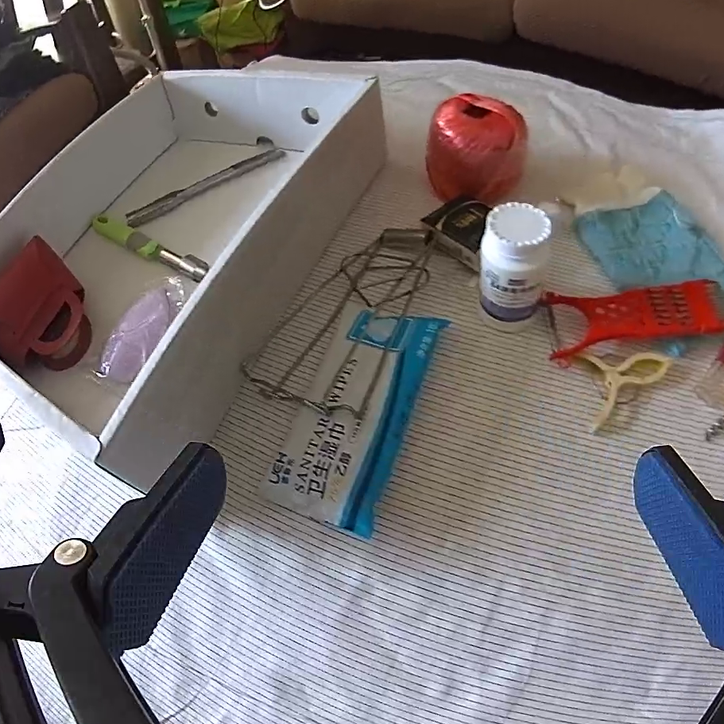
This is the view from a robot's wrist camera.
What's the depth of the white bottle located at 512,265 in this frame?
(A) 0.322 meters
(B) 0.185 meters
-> A
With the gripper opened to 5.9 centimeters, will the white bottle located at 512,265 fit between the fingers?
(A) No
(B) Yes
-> B
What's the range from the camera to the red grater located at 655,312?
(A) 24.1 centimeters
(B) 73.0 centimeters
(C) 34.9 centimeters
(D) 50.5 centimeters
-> C
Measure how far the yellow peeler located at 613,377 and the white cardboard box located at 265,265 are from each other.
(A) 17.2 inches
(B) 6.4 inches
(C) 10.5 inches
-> C
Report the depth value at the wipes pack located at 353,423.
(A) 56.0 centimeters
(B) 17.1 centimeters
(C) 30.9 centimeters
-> C
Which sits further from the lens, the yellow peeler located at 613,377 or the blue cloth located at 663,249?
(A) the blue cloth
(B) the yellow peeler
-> A
